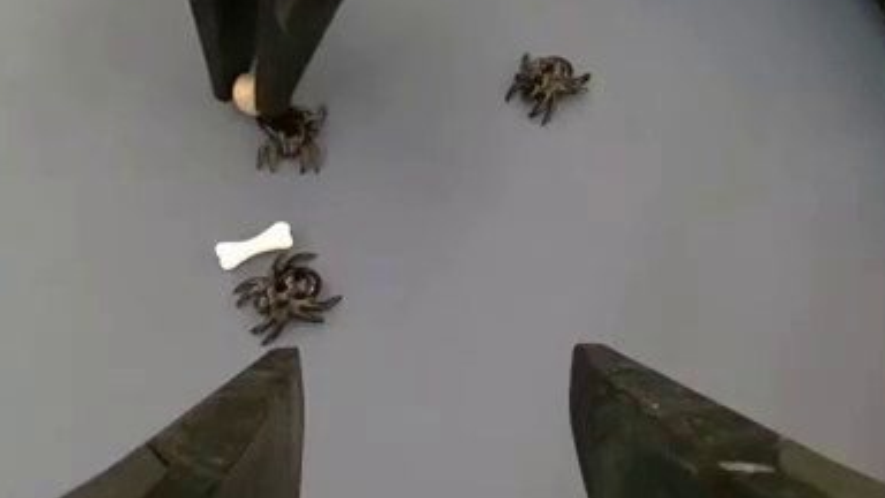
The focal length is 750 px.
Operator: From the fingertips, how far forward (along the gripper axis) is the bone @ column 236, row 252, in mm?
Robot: 136
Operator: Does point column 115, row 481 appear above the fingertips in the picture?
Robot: No
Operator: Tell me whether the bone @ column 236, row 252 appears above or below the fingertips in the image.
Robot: Above
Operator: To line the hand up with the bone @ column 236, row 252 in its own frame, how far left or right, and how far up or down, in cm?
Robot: left 5.3; down 2.7
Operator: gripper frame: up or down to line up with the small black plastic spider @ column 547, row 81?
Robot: up
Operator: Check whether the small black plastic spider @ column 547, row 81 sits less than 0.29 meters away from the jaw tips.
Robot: Yes
